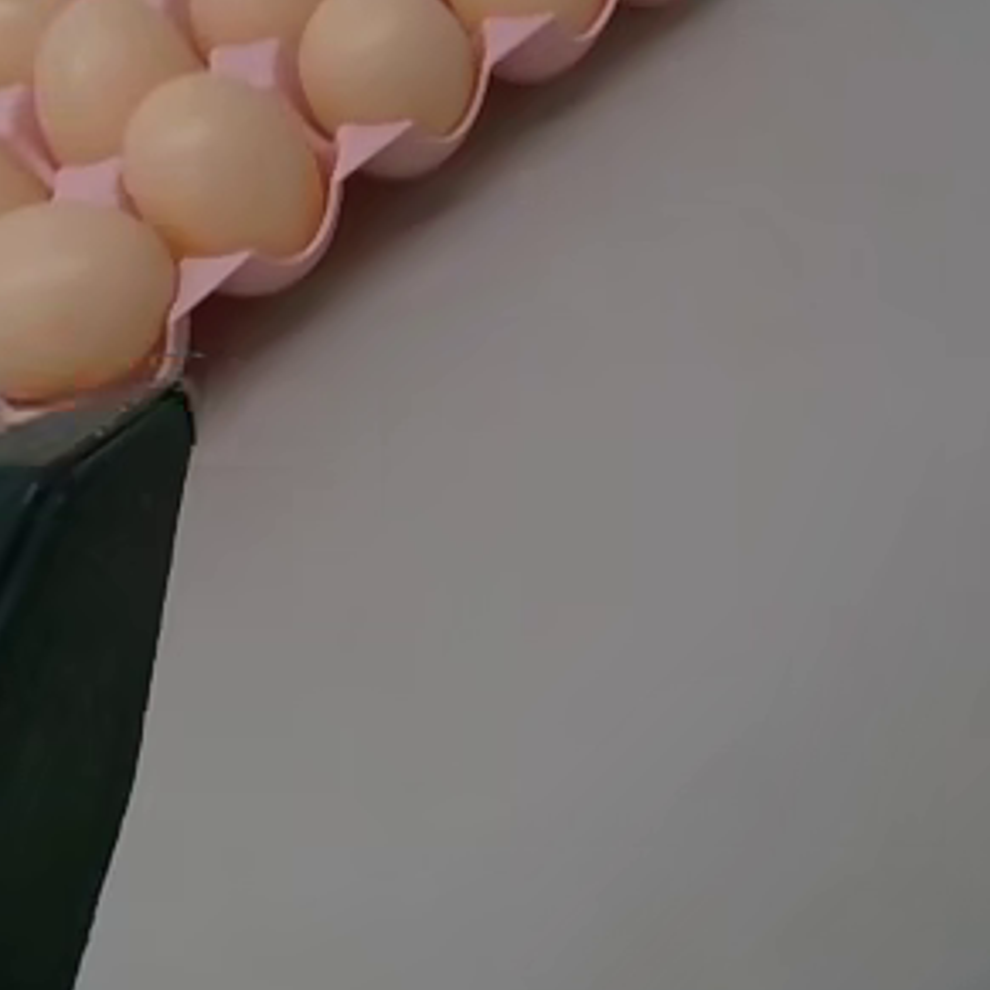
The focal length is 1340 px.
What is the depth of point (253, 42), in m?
0.316
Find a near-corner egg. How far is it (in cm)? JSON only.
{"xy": [113, 49], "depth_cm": 30.2}
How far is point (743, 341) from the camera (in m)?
0.273
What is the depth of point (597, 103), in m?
0.333
